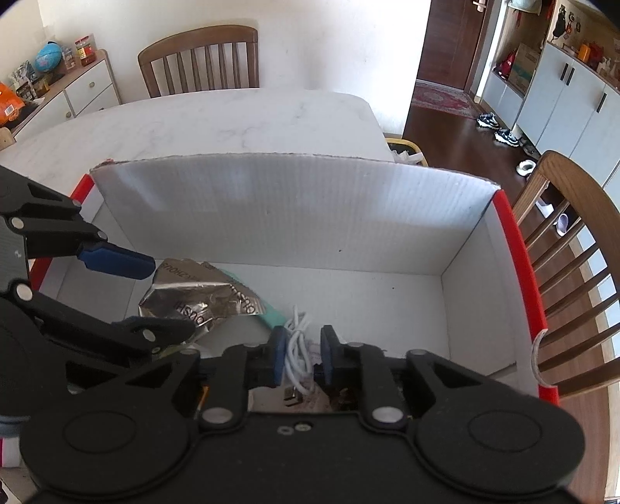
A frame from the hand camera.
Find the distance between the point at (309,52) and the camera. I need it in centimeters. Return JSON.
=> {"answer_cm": 86.6}
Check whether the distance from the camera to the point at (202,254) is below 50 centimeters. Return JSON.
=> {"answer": true}
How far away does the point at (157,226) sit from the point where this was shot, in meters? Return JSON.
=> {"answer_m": 0.200}
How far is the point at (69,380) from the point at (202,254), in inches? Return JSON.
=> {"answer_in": 6.8}
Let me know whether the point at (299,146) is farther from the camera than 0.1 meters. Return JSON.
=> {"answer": true}
